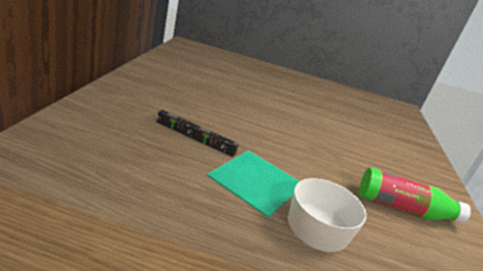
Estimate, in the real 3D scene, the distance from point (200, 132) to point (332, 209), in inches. 9.3
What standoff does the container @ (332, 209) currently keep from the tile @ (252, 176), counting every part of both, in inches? 0.5
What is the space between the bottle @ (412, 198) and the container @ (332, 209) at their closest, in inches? 2.5
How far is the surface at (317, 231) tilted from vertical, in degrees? 5
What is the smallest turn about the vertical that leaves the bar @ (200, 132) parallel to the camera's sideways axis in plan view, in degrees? 23
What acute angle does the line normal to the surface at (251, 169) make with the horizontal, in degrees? 90
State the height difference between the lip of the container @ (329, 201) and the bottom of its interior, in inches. 1.6
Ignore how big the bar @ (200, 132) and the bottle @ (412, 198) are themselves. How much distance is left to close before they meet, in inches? 8.1
